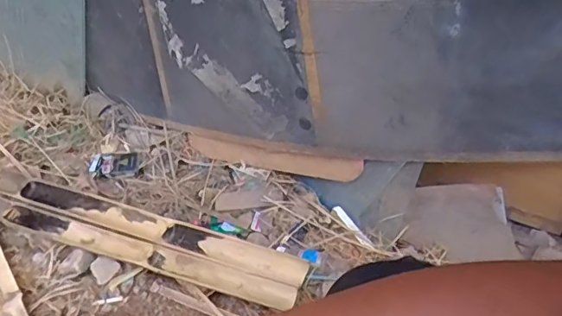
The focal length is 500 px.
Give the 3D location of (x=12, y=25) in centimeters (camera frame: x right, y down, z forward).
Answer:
(-77.3, -38.2, 145.1)

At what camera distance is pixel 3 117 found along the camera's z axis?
132.3 cm

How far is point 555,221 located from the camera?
0.97 meters

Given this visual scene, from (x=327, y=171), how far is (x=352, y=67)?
8.93 inches

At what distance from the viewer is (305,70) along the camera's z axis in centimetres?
91.1

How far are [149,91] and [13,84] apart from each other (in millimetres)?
497

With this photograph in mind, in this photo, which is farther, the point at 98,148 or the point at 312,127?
the point at 98,148

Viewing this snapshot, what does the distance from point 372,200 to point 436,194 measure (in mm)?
121

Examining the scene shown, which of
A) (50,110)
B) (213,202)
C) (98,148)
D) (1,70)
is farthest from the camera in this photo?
(1,70)

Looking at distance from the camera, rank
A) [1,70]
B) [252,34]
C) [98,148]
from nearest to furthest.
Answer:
[252,34], [98,148], [1,70]

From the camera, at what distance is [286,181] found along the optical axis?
108.3 cm

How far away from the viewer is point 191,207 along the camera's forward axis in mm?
1070

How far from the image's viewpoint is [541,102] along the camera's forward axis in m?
0.78

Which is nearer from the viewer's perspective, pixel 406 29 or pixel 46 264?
pixel 406 29

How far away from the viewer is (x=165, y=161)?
1.18 m

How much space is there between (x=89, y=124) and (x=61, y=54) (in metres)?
0.25

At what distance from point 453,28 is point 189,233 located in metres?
0.60

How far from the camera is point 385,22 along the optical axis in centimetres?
79.5

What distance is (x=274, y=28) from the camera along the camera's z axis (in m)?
0.90

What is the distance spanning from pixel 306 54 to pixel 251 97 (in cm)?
17.1

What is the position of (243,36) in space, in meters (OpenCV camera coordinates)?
(-0.071, -0.231, 0.957)

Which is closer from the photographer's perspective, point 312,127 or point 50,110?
point 312,127

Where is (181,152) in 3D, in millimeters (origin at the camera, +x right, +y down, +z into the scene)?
(-237, -13, 1197)
